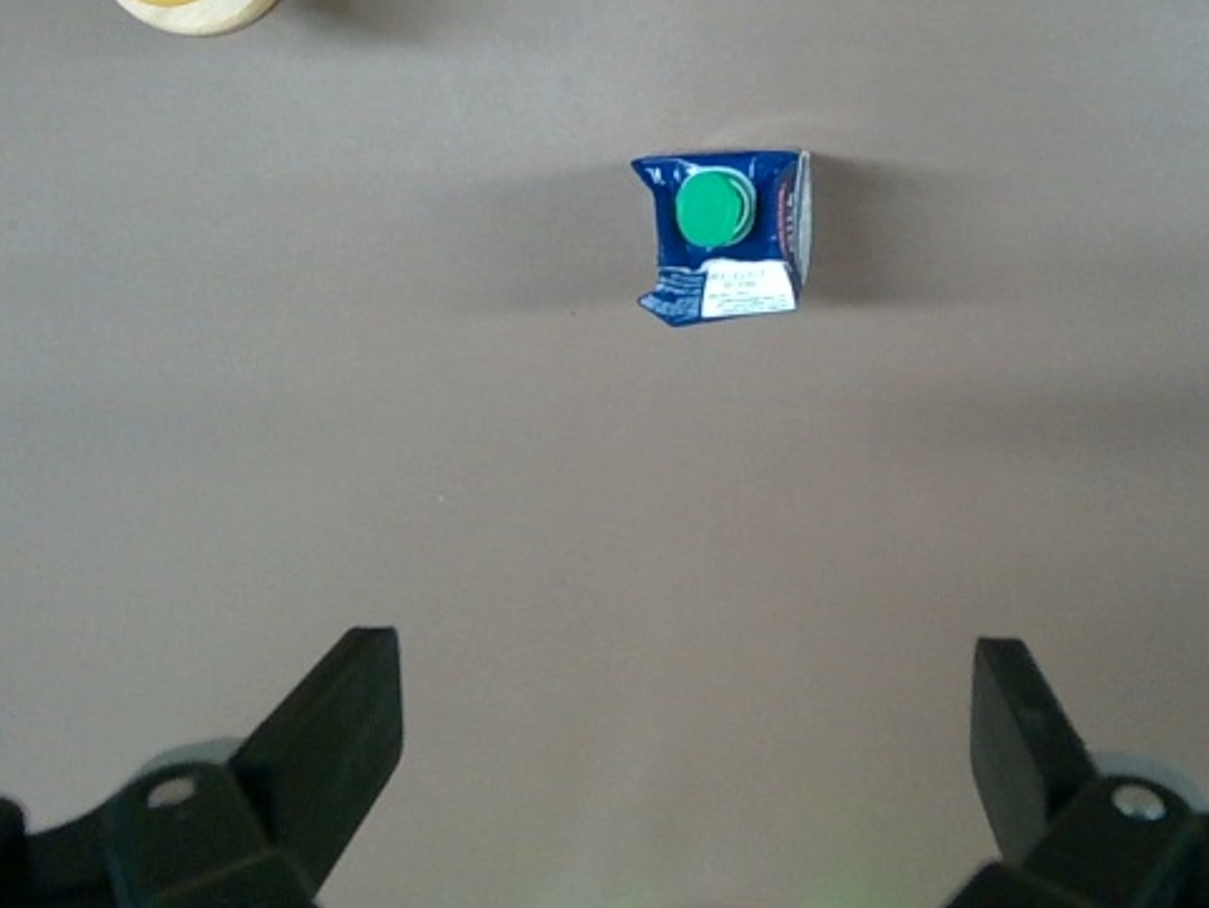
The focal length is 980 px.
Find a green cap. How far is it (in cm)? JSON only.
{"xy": [717, 199], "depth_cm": 39.9}
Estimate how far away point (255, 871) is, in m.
0.086
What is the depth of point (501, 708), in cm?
66.9
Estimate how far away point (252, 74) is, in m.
0.602
